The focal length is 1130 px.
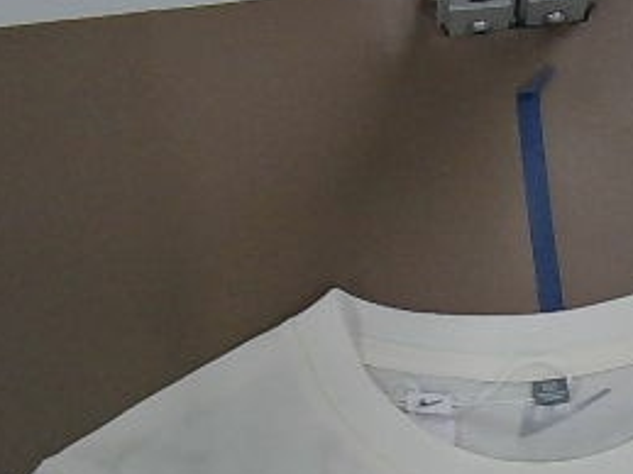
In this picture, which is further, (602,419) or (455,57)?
(455,57)

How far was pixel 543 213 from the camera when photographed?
472mm

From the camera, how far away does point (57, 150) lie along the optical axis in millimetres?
504

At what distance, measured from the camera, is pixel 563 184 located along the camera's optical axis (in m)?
0.476

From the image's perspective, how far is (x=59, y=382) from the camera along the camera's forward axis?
47.0 centimetres

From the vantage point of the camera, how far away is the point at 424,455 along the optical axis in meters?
0.442

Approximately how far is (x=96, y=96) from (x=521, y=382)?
0.222 m

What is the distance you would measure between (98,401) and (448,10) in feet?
0.712

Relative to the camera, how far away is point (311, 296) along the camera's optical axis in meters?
0.471

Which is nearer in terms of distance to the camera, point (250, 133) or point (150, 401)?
point (150, 401)

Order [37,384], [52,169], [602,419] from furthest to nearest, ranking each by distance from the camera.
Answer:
[52,169]
[37,384]
[602,419]

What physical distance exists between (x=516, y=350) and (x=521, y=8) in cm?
14.6

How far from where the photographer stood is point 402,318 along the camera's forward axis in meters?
0.462

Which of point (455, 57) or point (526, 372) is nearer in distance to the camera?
point (526, 372)

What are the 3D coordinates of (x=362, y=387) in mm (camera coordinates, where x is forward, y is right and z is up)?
(453, 19, -61)

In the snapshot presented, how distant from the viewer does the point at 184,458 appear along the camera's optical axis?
1.485ft

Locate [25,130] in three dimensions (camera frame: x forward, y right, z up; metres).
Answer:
(0.509, -0.125, 0.045)

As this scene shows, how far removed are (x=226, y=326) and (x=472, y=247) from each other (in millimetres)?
107

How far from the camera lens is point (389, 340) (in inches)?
18.07

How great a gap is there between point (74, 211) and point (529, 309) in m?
0.196

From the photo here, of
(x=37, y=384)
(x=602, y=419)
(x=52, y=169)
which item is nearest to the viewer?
(x=602, y=419)

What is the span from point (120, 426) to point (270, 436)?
6.1 centimetres

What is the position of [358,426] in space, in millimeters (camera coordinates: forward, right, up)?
(449, 16, -76)
